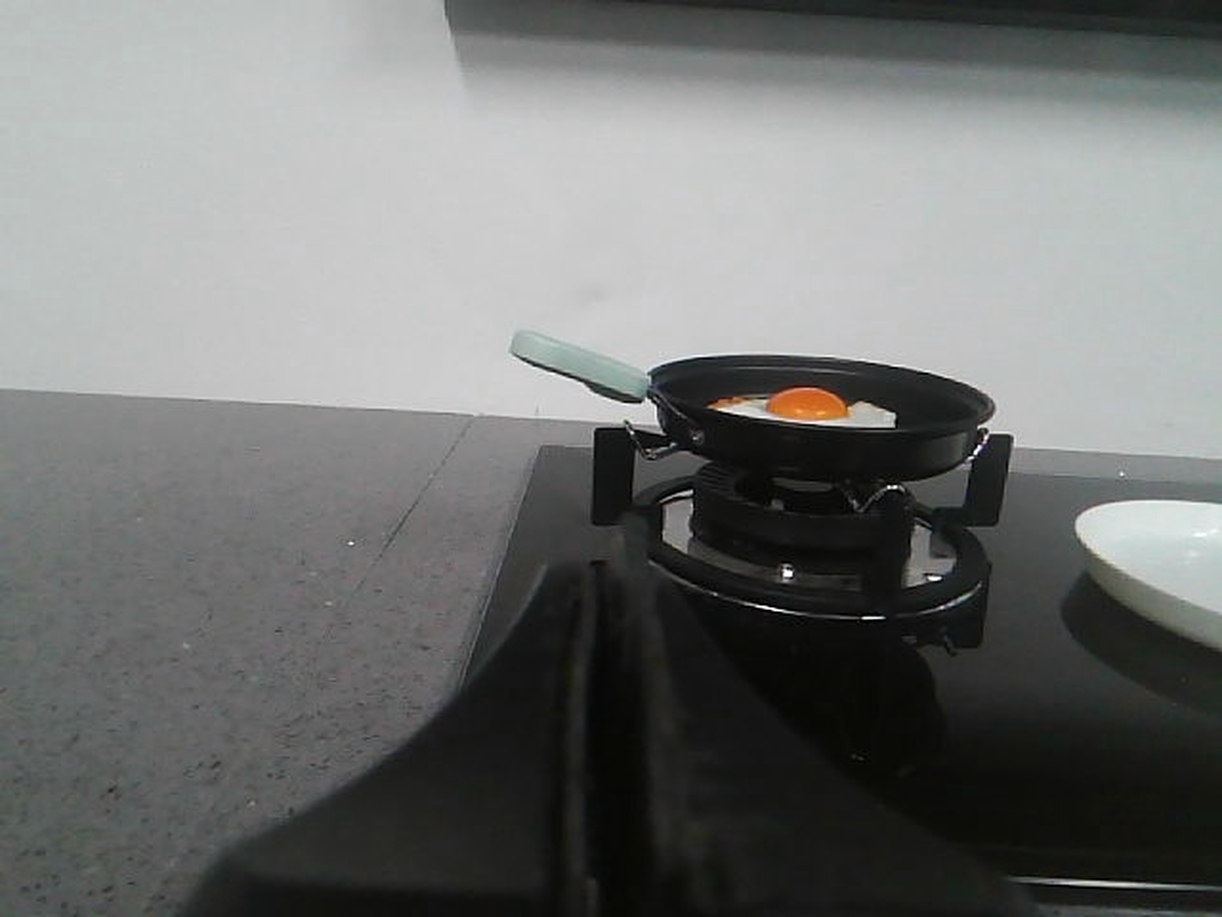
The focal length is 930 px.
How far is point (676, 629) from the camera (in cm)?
10.3
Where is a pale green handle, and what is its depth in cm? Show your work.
Position in the image: (577, 362)
Opposite edges: (512, 339), (649, 394)
Span in the image = sqrt((649 - 512)^2 + (394 - 339)^2) = 148 px
Real span ≈ 6.3 cm
Distance from the camera = focal length * real span / span in the image = 930 * 6.3 / 148 = 39.6 cm
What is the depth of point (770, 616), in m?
0.39
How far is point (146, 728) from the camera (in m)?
0.30
